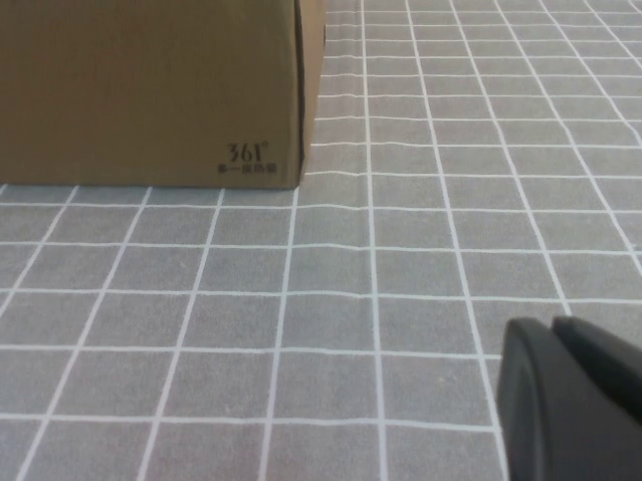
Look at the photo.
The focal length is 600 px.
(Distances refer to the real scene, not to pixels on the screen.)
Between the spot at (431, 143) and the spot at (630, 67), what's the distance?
23.1 cm or so.
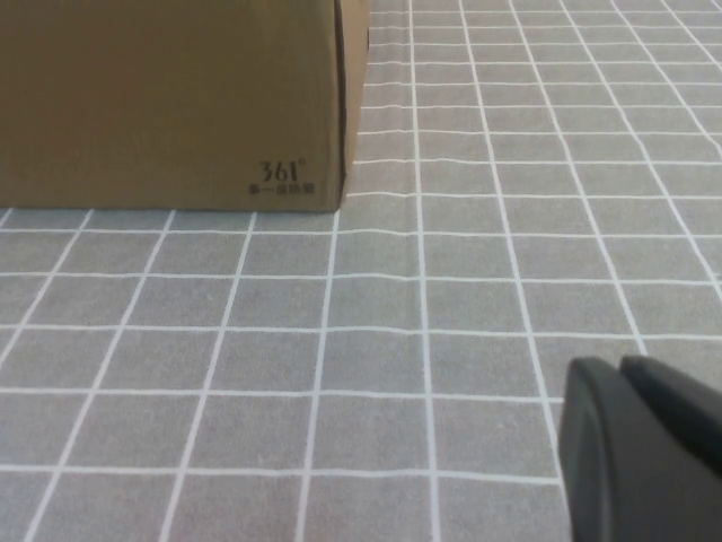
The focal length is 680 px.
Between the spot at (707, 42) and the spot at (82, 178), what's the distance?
51.8 cm or so.
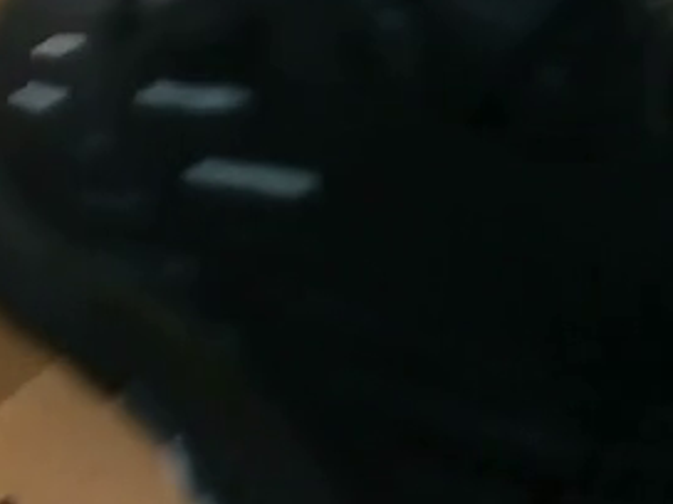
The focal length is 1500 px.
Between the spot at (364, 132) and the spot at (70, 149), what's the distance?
6.4 cm or so.
